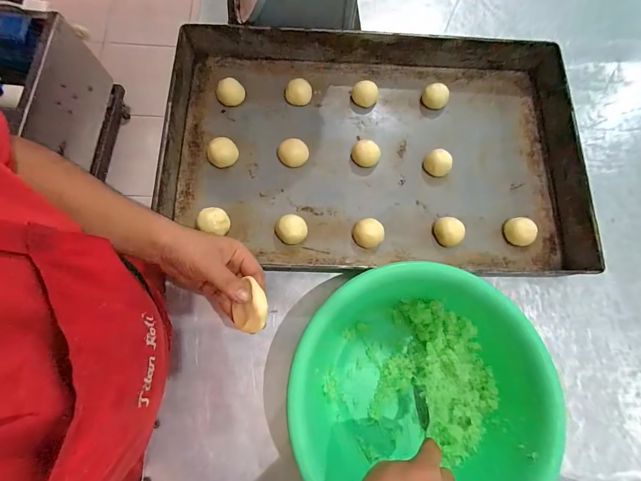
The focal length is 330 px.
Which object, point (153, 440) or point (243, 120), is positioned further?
point (243, 120)

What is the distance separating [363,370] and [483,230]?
0.997 feet

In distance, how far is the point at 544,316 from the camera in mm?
513

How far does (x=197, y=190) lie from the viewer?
21.28 inches

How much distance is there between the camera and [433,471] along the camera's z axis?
0.31 m

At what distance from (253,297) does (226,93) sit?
1.280 ft

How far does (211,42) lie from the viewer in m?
0.57

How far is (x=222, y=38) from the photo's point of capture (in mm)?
562

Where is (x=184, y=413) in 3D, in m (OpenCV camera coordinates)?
(-0.193, 0.246, 0.463)

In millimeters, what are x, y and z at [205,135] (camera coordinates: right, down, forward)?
(-199, -182, 563)

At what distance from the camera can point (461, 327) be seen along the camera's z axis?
1.506 ft

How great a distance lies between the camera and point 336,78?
24.60 inches

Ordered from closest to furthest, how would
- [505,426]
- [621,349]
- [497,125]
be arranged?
[505,426] < [621,349] < [497,125]

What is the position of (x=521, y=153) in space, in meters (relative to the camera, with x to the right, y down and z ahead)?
(0.360, -0.155, 0.584)

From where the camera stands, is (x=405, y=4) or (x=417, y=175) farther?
(x=405, y=4)

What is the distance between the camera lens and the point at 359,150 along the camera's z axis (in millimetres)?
556

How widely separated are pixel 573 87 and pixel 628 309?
0.40m

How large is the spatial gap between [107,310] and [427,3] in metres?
0.76

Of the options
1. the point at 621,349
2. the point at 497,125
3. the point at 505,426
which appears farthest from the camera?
the point at 497,125

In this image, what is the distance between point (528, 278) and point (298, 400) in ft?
1.36

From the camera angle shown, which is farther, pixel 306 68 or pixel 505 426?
pixel 306 68

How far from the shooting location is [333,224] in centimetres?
53.9

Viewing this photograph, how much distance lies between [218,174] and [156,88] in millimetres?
1166
